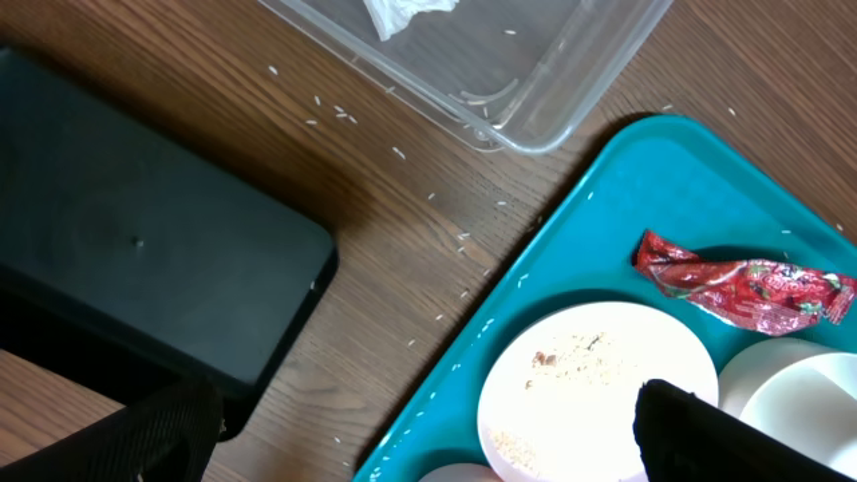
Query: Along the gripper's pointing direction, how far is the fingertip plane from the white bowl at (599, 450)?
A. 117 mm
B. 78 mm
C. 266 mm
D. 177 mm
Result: D
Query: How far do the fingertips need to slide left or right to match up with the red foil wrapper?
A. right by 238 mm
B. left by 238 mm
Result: A
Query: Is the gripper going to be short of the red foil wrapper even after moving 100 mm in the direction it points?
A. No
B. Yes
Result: B
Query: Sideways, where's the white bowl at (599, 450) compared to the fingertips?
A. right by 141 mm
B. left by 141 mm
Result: A
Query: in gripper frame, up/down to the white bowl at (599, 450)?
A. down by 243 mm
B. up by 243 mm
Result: A
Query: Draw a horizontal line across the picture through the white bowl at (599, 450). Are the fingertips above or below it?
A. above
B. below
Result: A
